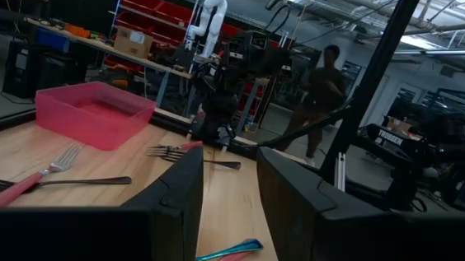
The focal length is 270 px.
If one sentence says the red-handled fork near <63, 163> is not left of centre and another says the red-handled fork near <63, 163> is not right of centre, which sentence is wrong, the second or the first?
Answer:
The first
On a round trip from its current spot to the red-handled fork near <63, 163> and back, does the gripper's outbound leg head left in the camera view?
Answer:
Yes
